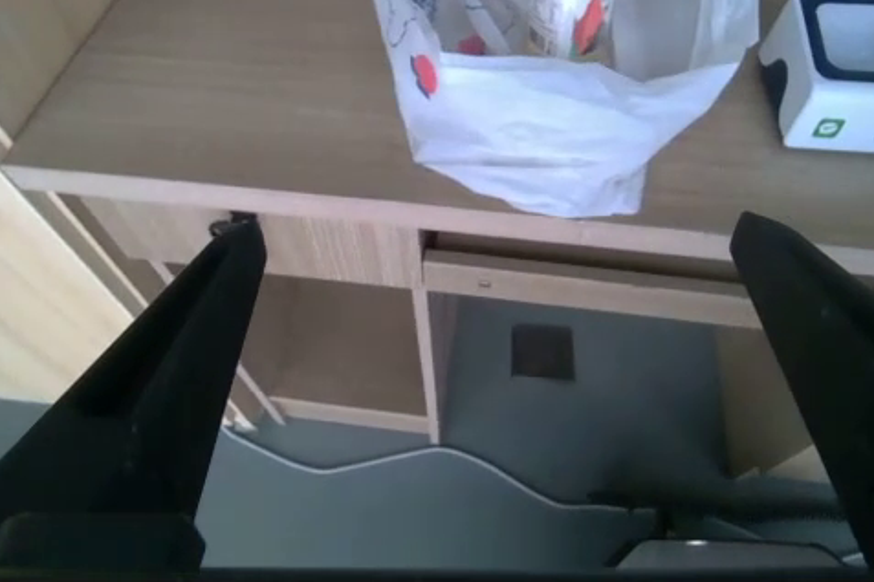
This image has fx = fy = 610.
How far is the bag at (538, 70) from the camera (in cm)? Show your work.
Actual size ≈ 22.9 cm
Endpoints: (393, 70), (735, 70)
Apparent size = 735 − 393 = 342 px
Depth = focal length × actual size ÷ apparent size = 610 × 22.9 ÷ 342 = 40.8 cm
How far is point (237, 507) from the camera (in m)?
1.00
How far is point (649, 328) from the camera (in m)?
1.17
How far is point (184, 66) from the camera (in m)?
0.52
